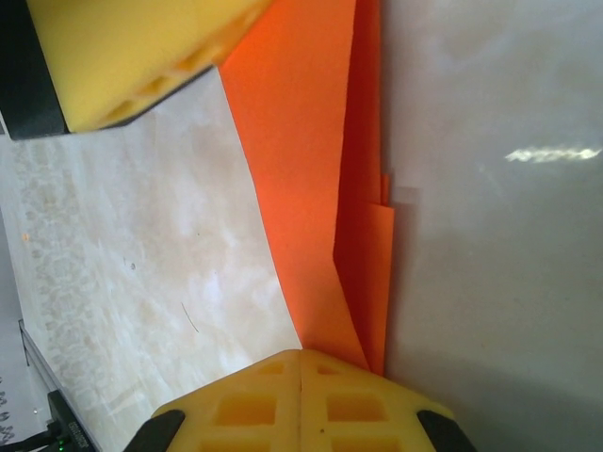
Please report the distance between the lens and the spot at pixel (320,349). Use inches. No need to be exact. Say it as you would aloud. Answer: three inches
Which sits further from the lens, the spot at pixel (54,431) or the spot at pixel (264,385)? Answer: the spot at pixel (54,431)
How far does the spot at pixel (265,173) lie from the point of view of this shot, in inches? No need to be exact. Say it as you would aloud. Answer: three inches
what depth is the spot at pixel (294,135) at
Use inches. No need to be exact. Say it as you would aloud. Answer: three inches
